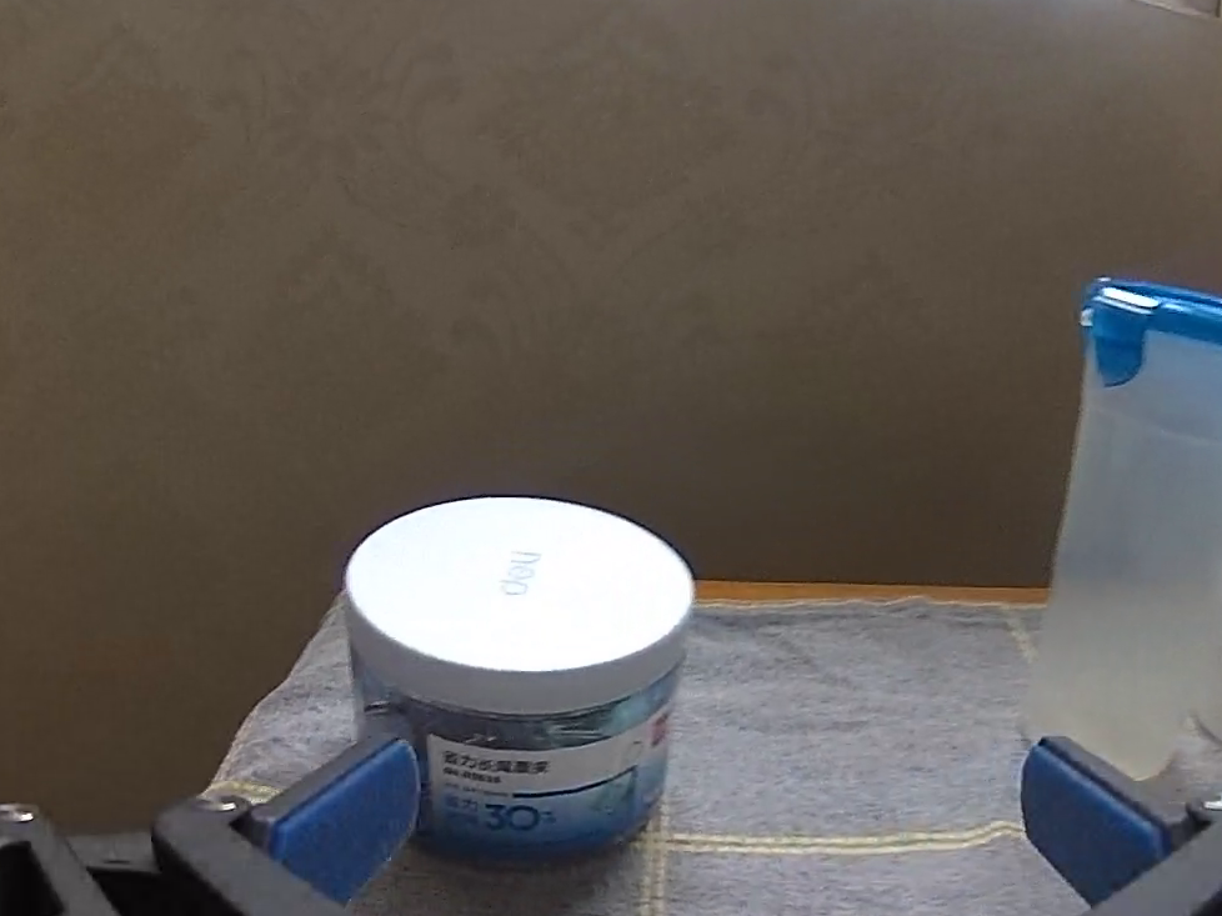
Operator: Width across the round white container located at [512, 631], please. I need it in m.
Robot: Just about 0.087 meters.
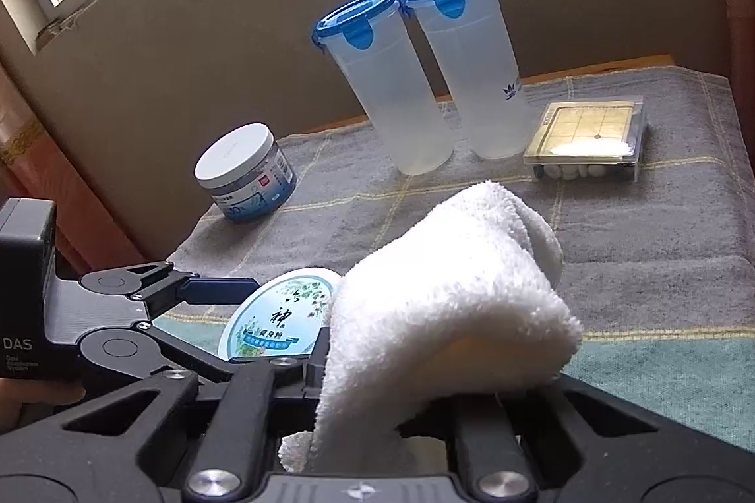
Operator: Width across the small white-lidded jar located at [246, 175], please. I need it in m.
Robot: Just about 0.092 meters.
